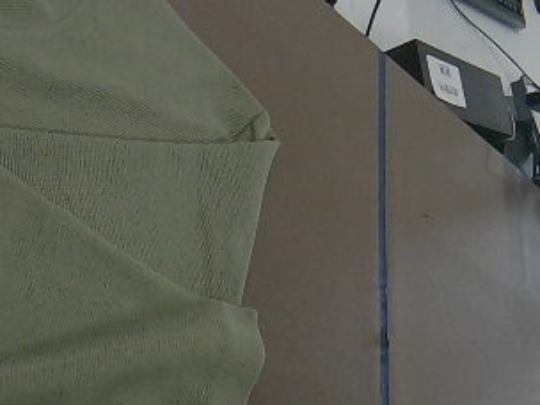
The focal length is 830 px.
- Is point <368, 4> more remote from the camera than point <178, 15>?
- yes
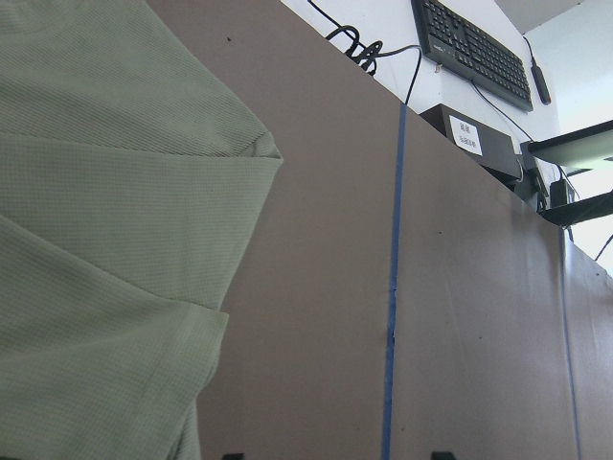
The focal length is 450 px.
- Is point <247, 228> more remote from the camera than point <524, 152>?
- no
